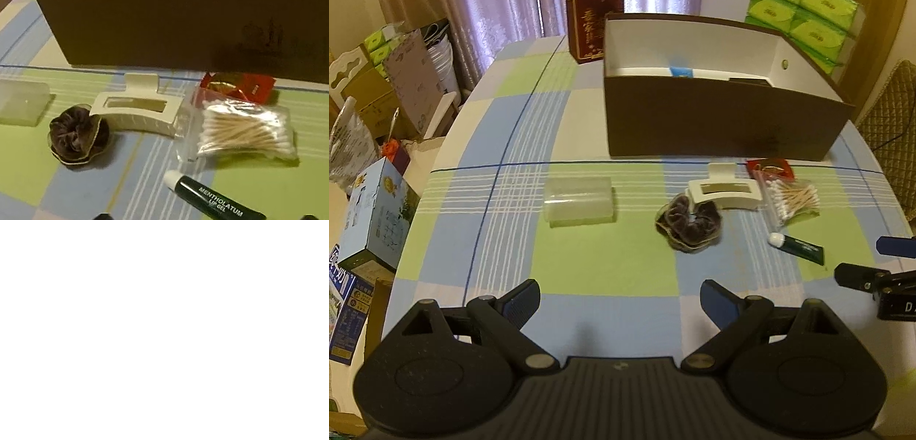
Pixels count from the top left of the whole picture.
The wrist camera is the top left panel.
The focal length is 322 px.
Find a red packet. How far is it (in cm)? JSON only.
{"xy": [238, 87], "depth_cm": 27.3}
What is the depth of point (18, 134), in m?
0.306
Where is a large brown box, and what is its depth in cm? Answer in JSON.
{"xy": [207, 21], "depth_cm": 27.0}
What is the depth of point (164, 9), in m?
0.268
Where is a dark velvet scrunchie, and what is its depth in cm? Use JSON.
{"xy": [80, 140], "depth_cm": 25.0}
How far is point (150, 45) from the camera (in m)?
0.310
